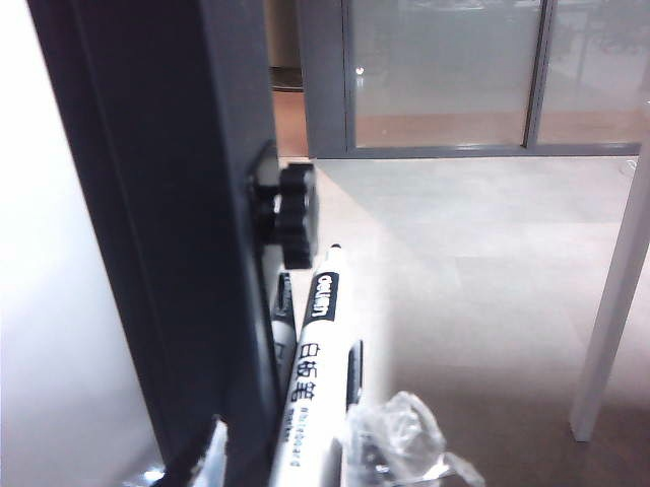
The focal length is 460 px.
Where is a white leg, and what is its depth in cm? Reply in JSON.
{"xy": [631, 249], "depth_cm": 79.6}
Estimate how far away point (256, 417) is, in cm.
10.2
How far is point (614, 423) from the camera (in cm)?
106.4
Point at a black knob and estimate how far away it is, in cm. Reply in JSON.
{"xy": [297, 218], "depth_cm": 8.6}
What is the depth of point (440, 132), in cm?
252.5
